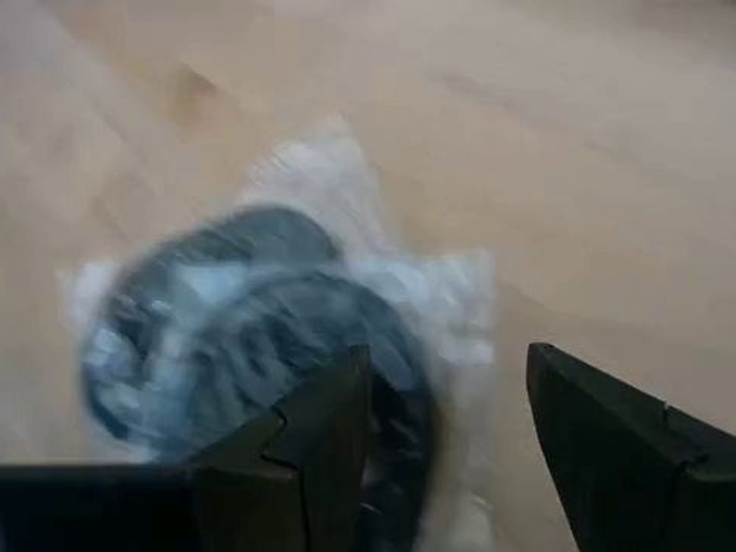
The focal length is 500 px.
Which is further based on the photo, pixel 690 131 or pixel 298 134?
pixel 298 134

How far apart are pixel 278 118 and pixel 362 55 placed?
0.142 ft

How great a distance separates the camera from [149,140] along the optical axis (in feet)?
0.788

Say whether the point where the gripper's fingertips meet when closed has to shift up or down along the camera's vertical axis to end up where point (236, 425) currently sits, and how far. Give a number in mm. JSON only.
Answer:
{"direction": "down", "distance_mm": 22}

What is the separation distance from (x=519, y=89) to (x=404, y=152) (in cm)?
4.3

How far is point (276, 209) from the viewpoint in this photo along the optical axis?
6.69 inches

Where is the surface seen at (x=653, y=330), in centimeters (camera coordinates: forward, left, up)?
(11.3, -6.8, -1.3)

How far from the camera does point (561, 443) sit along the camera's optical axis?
0.085 m

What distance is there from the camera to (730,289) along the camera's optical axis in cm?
11.0

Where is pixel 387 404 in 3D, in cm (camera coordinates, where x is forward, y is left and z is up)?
(12.2, -0.5, -3.2)

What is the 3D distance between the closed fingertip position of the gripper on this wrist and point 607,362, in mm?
40

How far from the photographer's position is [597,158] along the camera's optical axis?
0.457ft

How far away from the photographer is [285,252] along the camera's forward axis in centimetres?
15.6

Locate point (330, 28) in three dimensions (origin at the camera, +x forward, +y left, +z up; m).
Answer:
(0.222, 0.016, 0.110)

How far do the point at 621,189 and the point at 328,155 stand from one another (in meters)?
0.102

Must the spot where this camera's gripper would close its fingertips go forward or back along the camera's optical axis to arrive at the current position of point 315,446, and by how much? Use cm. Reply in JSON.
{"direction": "back", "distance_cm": 4.4}

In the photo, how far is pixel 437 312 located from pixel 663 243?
2.37 inches

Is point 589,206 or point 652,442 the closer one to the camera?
point 652,442

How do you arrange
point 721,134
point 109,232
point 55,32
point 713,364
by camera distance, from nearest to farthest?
point 713,364 → point 721,134 → point 109,232 → point 55,32

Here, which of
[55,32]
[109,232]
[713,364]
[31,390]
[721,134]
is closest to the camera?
[713,364]

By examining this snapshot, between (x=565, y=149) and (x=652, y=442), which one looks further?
(x=565, y=149)

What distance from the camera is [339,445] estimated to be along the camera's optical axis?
0.248 ft

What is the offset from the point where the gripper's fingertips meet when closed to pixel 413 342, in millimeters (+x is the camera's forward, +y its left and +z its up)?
(21, 6, 2)

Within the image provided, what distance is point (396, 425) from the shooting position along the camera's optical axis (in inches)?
4.70

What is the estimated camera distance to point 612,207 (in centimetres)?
13.1

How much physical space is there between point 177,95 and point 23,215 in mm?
97

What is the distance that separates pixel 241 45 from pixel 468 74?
0.418 ft
